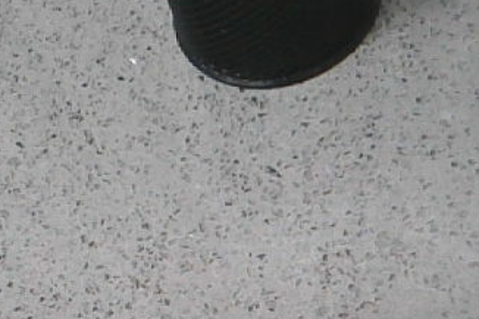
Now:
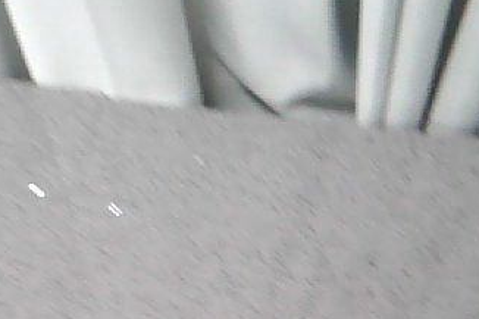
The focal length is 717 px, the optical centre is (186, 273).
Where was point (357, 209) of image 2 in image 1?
out of view
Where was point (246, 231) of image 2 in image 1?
out of view
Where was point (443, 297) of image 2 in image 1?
out of view
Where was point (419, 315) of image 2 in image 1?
out of view
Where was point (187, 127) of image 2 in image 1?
out of view
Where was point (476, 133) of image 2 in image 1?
out of view
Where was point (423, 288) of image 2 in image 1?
out of view
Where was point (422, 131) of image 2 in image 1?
out of view
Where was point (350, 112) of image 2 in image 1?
out of view
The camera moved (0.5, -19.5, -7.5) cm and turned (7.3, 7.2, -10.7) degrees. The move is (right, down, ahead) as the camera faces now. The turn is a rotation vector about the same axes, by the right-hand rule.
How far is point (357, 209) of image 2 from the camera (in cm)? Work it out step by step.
Match in image 1: out of view, so can't triangulate
Depth: about 47.3 cm
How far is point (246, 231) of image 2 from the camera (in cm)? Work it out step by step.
Match in image 1: out of view, so can't triangulate
Depth: about 46.9 cm
